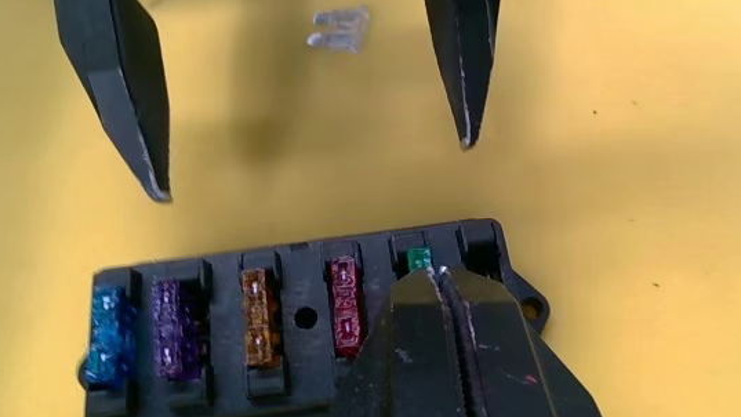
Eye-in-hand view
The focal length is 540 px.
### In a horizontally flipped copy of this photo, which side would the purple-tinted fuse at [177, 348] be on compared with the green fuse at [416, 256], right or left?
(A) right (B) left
(A) right

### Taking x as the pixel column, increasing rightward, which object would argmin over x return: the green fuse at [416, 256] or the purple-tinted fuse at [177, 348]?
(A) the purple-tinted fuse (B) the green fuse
(A) the purple-tinted fuse

